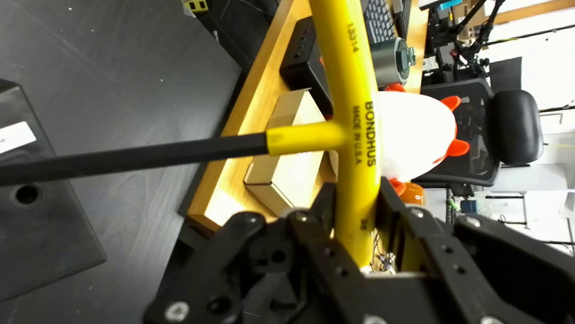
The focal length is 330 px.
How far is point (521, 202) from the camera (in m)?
4.94
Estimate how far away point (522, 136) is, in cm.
162.4
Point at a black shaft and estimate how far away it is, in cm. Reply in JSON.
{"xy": [86, 164], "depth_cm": 14.0}
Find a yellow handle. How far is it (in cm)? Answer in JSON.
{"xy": [346, 134], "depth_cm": 13.5}
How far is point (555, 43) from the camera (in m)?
3.90
